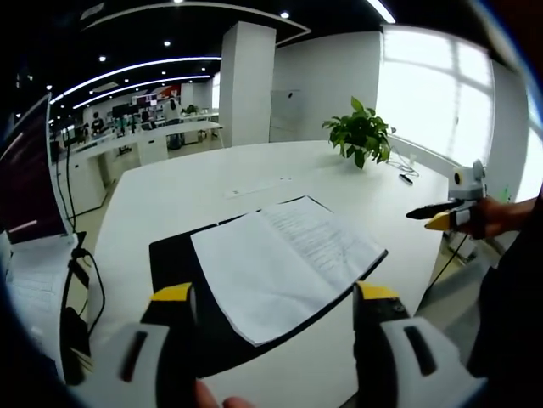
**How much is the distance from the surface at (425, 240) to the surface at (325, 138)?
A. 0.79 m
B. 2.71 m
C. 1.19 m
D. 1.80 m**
B

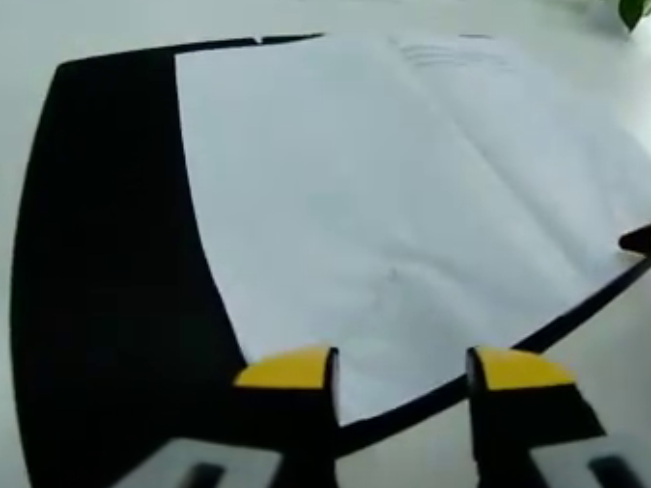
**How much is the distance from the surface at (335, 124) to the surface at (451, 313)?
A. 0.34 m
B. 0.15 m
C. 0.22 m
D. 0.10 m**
B

